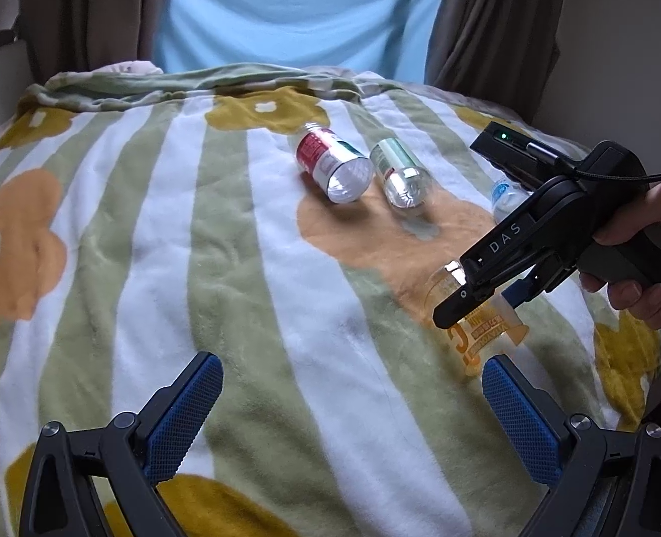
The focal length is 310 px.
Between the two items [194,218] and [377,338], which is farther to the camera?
[194,218]

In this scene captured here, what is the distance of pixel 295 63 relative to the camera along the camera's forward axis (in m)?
0.973

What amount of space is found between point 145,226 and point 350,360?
10.03 inches

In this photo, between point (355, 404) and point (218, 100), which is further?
point (218, 100)

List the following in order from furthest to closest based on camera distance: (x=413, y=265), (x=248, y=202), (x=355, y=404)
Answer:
(x=248, y=202)
(x=413, y=265)
(x=355, y=404)

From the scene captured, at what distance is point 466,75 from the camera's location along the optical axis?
987 millimetres

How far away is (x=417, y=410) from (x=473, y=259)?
0.108 m

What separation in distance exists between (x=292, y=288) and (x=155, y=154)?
1.044 ft

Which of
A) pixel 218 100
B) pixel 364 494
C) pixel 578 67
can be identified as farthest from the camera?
pixel 578 67

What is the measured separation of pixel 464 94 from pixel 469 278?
1.237m

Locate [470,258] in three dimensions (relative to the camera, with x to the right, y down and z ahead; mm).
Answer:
(79, -6, 163)

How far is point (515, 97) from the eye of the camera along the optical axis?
41.58 inches

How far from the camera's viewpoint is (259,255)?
0.935 feet

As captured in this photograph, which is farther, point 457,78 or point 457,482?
point 457,78

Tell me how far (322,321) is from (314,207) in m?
0.164

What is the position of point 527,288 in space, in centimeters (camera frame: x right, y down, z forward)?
(16.4, 1.7, 22.3)

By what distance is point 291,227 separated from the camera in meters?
0.322

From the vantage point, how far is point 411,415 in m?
0.186

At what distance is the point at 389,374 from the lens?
21.2cm

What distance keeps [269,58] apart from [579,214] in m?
1.153

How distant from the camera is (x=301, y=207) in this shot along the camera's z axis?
0.350m

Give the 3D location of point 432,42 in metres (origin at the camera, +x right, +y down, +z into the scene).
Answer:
(0.387, -0.907, 0.949)

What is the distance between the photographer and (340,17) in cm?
87.7
